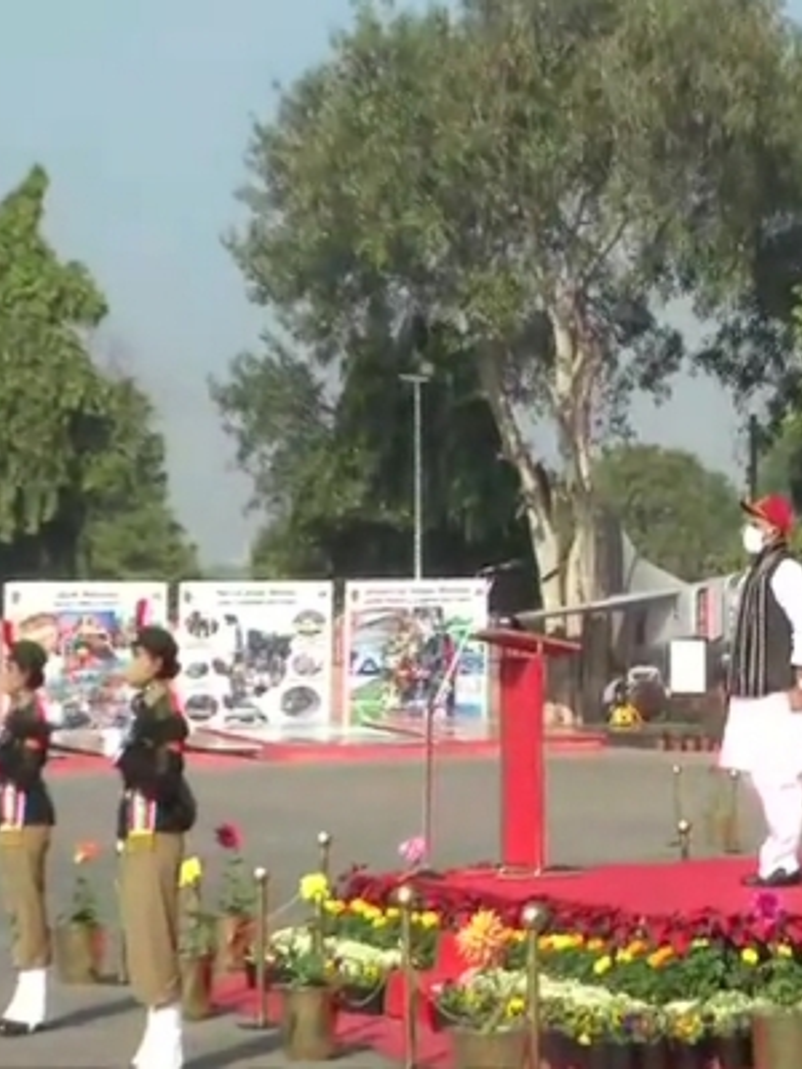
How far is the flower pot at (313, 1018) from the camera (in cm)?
1317.2
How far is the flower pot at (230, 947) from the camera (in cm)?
1557.8
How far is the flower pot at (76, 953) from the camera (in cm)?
1609.4
